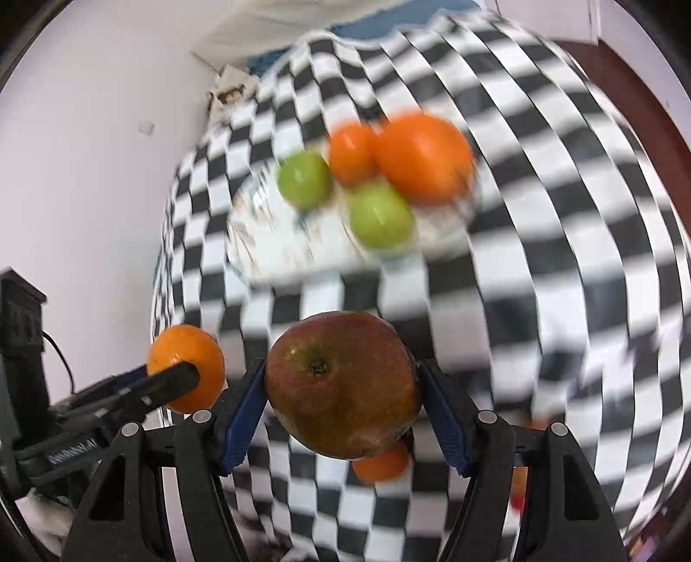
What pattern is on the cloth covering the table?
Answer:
Black and white checks
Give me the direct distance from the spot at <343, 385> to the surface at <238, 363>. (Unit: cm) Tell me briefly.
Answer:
Approximately 22.4 cm.
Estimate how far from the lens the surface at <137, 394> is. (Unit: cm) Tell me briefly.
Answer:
I'd say 10.4 cm.
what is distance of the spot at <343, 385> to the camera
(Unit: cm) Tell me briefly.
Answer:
Roughly 8.5 cm.
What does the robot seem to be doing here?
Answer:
Picking up and moving fruit
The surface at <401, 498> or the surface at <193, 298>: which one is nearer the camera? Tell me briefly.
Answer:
That would be the surface at <401, 498>.
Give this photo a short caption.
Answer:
Robot gripper holding a round reddish-brown fruit
